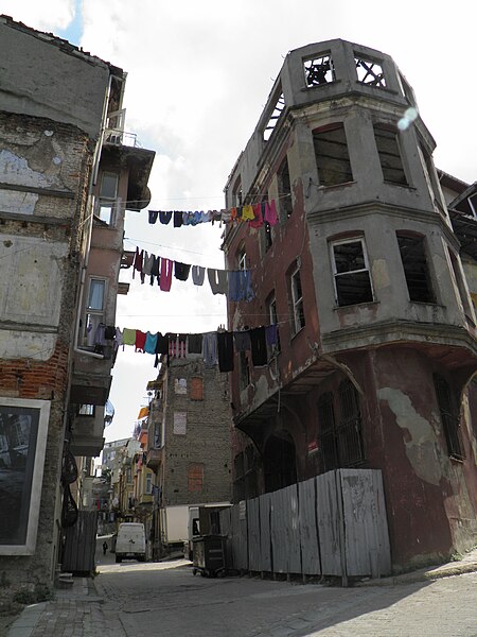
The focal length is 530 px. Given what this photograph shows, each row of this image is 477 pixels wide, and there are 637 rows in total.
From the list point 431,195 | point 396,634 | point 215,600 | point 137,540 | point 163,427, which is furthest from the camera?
point 163,427

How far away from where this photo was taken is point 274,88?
1964 centimetres

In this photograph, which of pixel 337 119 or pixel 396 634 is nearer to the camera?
pixel 396 634

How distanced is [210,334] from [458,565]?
951cm

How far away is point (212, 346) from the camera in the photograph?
56.0ft

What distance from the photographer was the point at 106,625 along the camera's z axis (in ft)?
25.6

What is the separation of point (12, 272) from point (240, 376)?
37.3 feet

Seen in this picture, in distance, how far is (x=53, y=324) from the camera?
11195 mm

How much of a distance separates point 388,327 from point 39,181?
916cm

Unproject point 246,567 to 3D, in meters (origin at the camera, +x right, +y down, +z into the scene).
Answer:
(0.25, 7.69, 16.41)

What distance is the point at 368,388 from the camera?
1312 cm

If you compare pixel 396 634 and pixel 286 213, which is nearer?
pixel 396 634

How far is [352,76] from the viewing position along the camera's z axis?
682 inches

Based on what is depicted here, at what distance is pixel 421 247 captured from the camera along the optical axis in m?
15.7

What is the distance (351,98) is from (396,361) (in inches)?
342

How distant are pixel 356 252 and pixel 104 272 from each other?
24.9ft

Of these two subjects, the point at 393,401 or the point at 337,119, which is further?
the point at 337,119

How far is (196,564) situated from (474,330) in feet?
40.3

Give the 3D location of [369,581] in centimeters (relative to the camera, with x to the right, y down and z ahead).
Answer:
(259, 519, 1049)

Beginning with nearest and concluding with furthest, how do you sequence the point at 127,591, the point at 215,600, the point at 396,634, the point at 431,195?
1. the point at 396,634
2. the point at 215,600
3. the point at 127,591
4. the point at 431,195

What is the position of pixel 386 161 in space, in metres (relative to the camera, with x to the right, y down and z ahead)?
(4.86, -5.14, 17.45)

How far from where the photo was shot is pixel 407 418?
502 inches

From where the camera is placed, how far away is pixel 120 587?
48.4ft
